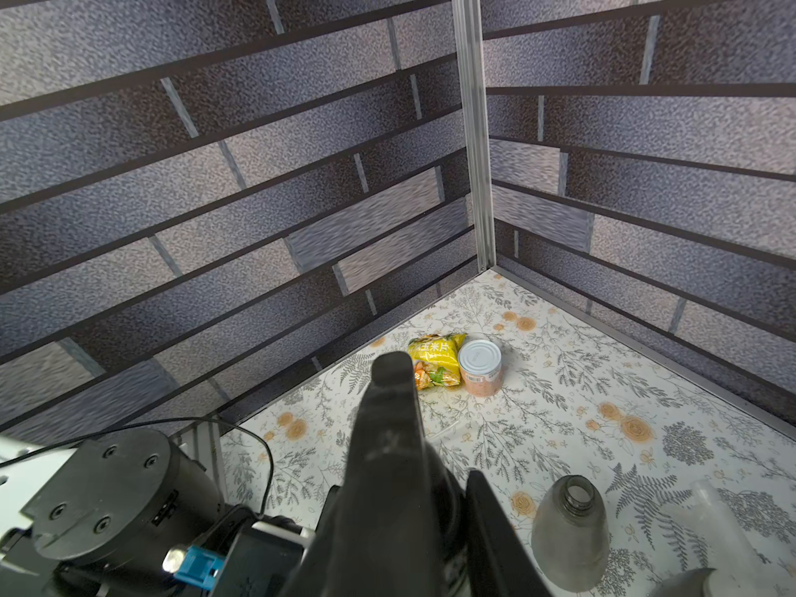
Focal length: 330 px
Relative to the end effector, the bottle at pixel (571, 533) falls on the right.
The gripper's remaining advance to be level with the bottle at pixel (571, 533) is 13.6 cm.
Judging by the wrist camera, the tool tip reaches alignment with the bottle at pixel (571, 533) by moving down.
